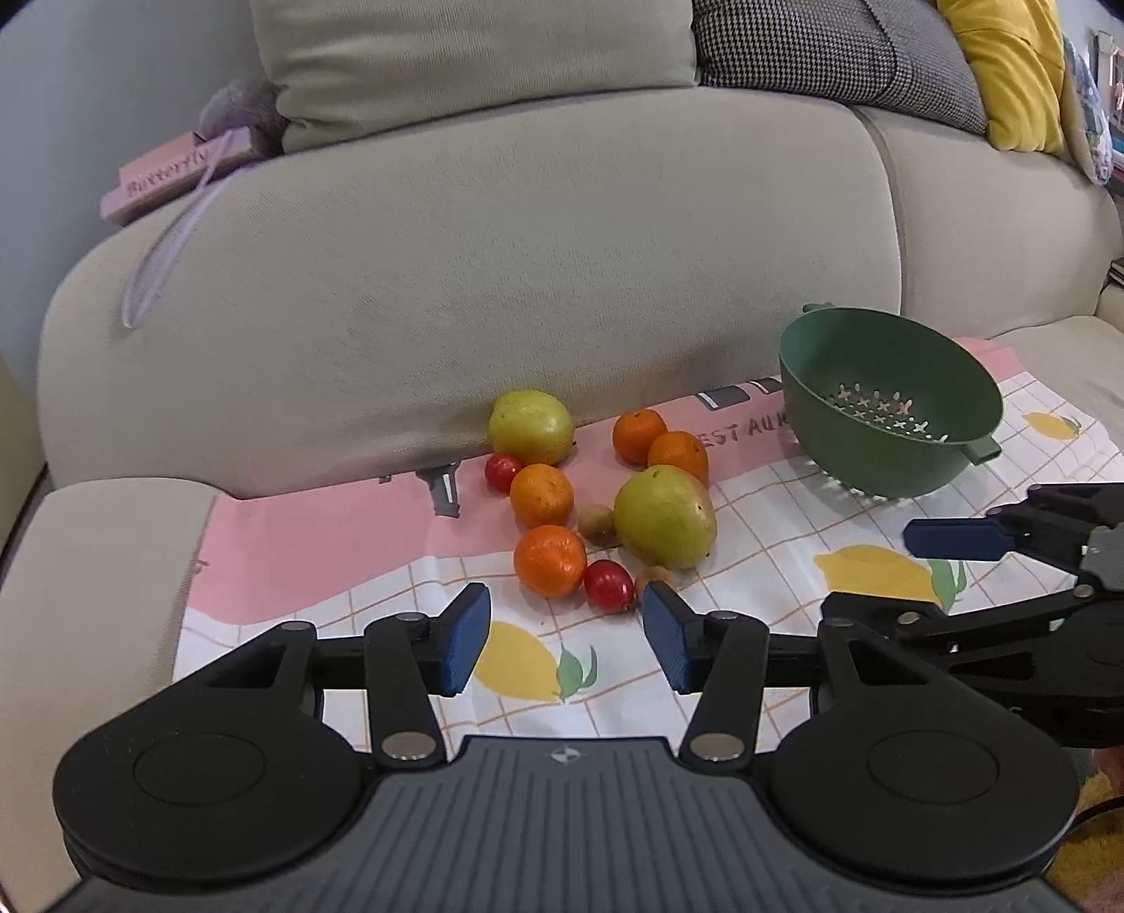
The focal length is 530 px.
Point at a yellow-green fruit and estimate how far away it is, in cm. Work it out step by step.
Location: (531, 427)
Edge pixels: (487, 426), (574, 428)
Span in the image = √((574 − 487)² + (428 − 426)²) = 87 px
Physical span ≈ 7.1 cm
Distance from the camera = focal length × physical span ÷ span in the image = 530 × 7.1 ÷ 87 = 43.3 cm
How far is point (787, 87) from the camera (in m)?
0.445
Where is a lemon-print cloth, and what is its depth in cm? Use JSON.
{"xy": [765, 569], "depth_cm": 32.6}
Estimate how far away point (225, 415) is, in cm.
39.9
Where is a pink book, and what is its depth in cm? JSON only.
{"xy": [179, 175], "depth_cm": 35.7}
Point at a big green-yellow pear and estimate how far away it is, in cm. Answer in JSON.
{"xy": [664, 516], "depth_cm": 31.9}
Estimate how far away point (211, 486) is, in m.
0.424
